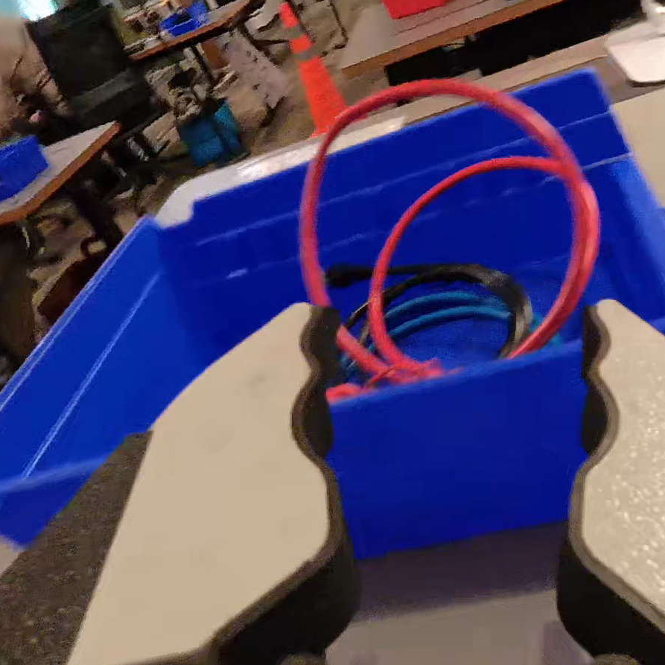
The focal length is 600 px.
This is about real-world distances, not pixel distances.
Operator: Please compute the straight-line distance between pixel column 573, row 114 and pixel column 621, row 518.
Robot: Around 30.2 centimetres, point to point.
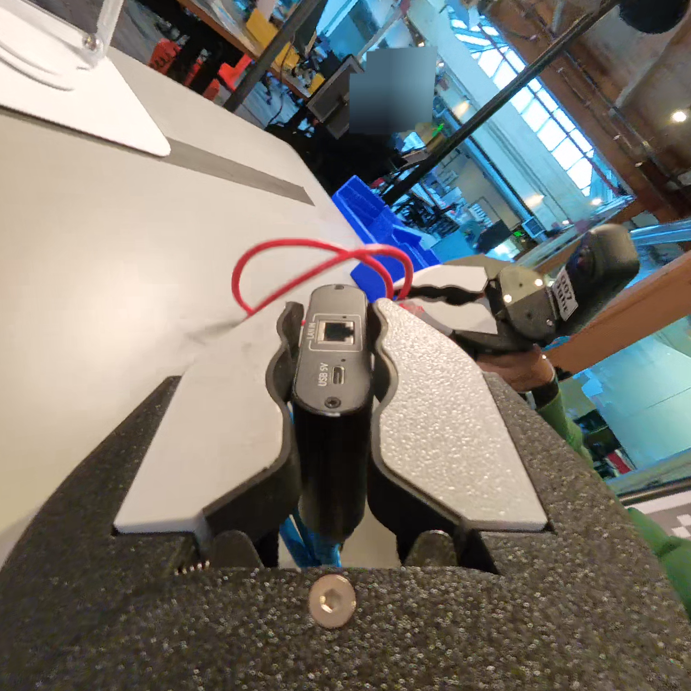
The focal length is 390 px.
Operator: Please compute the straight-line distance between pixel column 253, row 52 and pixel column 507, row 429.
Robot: Around 235.8 centimetres, point to point.
